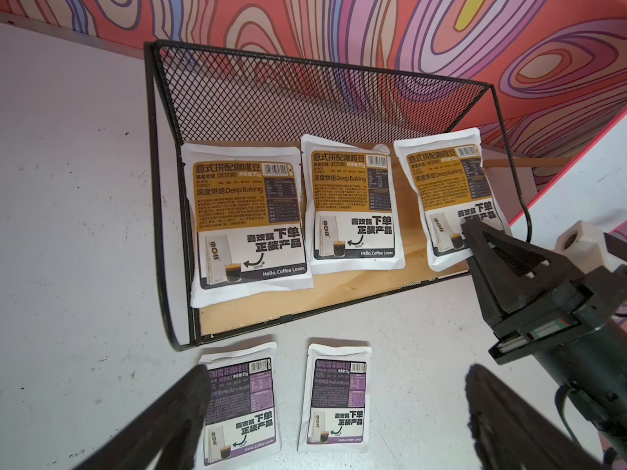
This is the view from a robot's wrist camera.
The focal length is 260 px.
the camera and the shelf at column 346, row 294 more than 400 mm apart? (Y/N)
N
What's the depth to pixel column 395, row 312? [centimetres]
42.6 cm
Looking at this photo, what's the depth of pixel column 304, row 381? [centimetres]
36.4 cm
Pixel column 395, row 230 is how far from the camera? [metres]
0.248 m
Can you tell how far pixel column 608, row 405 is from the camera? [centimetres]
16.1 cm
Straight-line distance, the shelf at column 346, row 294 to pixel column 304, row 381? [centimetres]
19.3 cm
